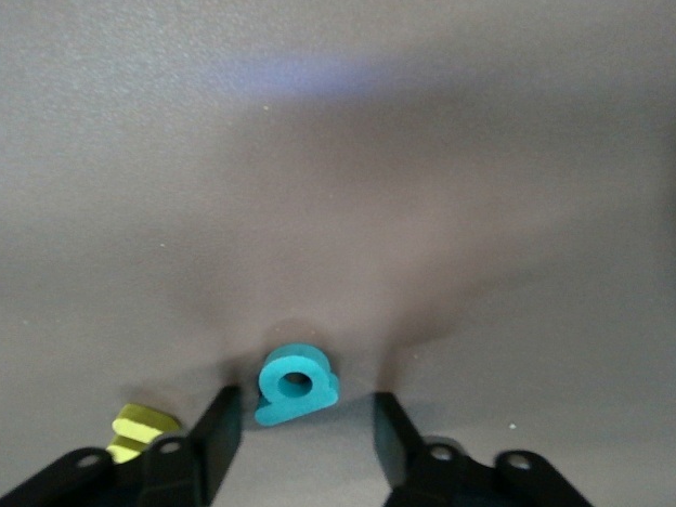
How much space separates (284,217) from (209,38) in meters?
0.052

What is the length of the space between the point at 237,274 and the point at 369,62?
0.074 meters

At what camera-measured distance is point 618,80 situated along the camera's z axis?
0.353 ft

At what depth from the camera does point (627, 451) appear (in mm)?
153

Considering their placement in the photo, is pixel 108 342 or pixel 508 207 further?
pixel 108 342

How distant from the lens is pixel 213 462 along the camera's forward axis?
0.128 m

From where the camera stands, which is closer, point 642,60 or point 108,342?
point 642,60

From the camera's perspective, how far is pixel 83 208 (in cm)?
13.0

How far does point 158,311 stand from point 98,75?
74mm

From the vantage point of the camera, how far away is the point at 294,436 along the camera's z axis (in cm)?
16.0

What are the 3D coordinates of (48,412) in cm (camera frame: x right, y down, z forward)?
(-11.4, 6.2, 16.3)

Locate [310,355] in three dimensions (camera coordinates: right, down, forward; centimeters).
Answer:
(-0.9, 3.4, 13.8)

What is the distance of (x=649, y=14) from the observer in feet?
0.335

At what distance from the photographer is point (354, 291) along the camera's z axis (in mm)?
135

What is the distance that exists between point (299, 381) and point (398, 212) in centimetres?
7.0

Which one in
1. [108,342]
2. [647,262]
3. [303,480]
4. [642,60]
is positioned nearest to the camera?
[642,60]

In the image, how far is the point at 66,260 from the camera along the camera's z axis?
0.137 m

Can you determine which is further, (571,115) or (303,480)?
(303,480)

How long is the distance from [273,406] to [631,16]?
152 millimetres

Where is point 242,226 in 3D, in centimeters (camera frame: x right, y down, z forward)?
(-2.9, -0.8, 12.9)

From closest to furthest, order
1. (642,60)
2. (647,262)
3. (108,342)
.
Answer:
(642,60) < (647,262) < (108,342)

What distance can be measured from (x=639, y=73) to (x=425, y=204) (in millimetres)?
63

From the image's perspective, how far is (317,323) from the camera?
0.140 m
